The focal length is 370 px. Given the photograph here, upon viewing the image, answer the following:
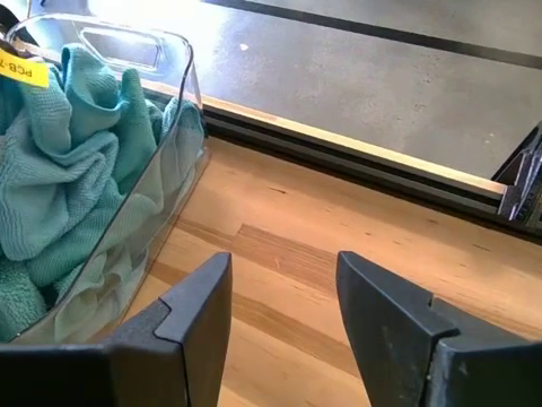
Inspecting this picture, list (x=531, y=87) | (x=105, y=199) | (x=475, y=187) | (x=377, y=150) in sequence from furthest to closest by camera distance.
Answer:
(x=531, y=87)
(x=377, y=150)
(x=475, y=187)
(x=105, y=199)

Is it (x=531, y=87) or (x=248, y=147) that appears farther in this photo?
(x=531, y=87)

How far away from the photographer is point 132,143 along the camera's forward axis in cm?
24.3

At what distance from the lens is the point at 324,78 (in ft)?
4.97

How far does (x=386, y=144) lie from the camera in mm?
1326

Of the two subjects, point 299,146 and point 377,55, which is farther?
point 377,55

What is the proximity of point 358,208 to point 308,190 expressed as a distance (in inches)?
1.71

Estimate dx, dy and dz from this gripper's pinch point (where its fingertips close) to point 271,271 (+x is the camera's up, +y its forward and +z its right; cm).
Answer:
(-3.3, 17.2, -0.6)

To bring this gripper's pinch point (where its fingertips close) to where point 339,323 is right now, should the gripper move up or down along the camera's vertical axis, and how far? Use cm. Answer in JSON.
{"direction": "down", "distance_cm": 6.6}

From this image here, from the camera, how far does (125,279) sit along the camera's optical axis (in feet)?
0.83

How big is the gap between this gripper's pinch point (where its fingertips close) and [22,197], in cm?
17.6

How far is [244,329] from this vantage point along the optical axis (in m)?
0.26

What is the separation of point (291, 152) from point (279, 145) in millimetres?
12

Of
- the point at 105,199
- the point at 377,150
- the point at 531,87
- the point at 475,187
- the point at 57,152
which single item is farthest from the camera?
the point at 531,87

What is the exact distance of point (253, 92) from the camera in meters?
1.51

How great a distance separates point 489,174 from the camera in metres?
1.24

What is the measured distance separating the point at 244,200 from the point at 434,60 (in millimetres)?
1505

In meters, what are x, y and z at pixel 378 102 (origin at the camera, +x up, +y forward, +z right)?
(0.390, 1.430, 0.414)

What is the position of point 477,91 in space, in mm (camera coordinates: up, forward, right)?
(428, 1419, 782)

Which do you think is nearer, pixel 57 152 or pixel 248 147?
pixel 57 152

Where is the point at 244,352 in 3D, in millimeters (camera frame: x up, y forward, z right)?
(-104, 255, -19)

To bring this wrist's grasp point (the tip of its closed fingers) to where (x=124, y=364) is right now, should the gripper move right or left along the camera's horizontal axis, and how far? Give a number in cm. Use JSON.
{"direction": "left", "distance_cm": 2.1}

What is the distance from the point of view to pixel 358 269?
91 millimetres

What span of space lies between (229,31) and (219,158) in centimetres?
159.7

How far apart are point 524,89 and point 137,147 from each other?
5.262ft

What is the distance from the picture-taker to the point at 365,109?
141.8 cm

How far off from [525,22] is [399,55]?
1.843 ft
